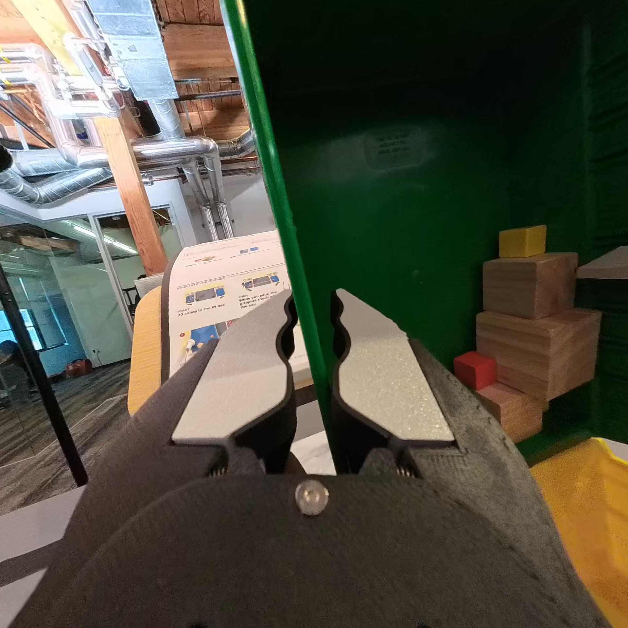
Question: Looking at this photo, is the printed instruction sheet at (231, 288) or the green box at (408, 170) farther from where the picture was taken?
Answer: The printed instruction sheet

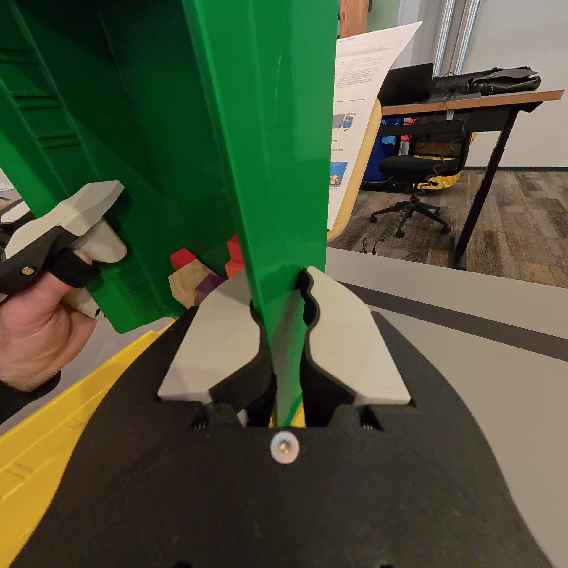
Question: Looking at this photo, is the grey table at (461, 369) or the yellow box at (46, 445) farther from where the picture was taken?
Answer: The grey table

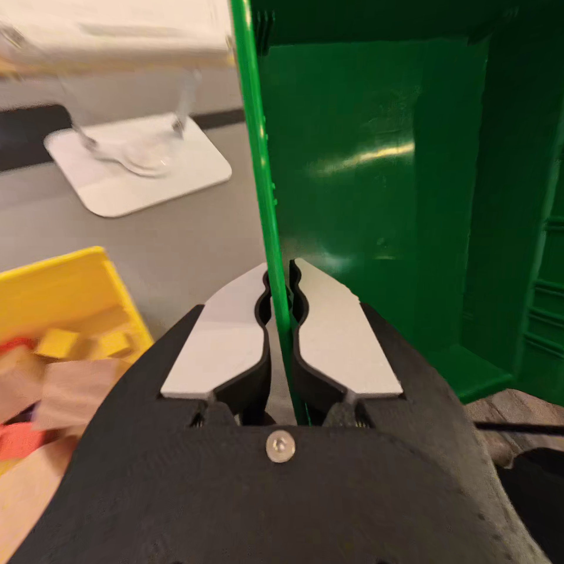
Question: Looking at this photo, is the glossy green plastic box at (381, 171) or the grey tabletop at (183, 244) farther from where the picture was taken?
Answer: The grey tabletop

